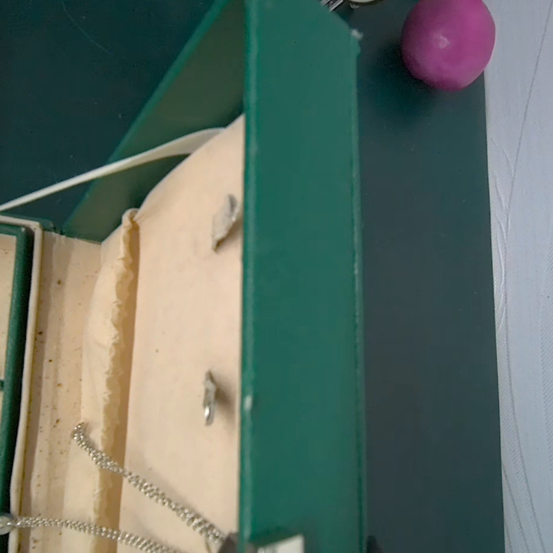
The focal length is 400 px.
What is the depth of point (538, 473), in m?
0.386
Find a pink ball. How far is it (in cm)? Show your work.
Position in the image: (449, 28)
Endpoints: (401, 37), (494, 37)
Span in pixels = 494 - 401 = 93 px
True span ≈ 8.0 cm
Depth = focal length * true span / span in pixels = 400 * 8.0 / 93 = 34.4 cm
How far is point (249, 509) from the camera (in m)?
0.064
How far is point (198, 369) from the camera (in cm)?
12.5
